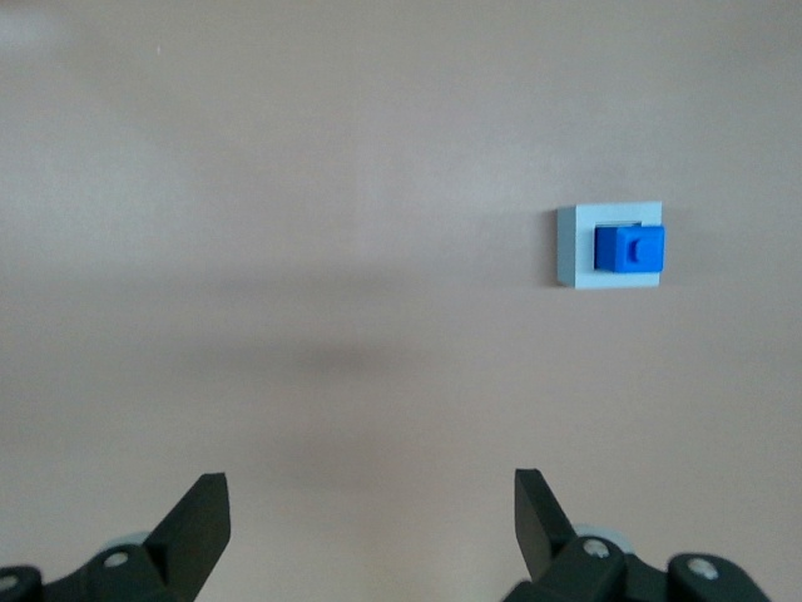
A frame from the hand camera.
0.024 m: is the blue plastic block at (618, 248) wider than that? yes
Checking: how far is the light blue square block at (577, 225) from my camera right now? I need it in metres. Roughly 0.523 m from the viewpoint.
